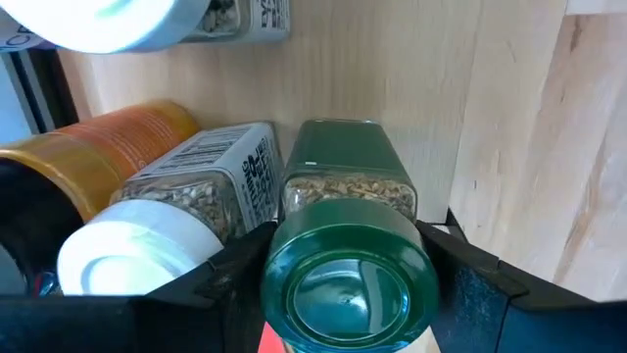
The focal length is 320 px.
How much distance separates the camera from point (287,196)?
About 9 cm.

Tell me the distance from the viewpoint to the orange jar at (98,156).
That's 11 cm.

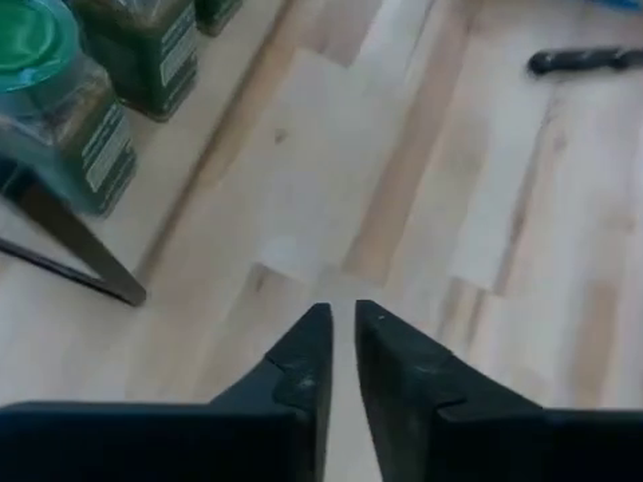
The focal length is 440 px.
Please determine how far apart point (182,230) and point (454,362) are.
Around 24 cm, point to point.

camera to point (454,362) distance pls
Maybe 7 cm.

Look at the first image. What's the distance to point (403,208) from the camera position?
Depth: 9 cm.

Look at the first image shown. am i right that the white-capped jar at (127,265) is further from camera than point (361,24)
no

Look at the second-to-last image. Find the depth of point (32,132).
Depth: 22 cm.

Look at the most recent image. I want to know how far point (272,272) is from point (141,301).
~8 cm

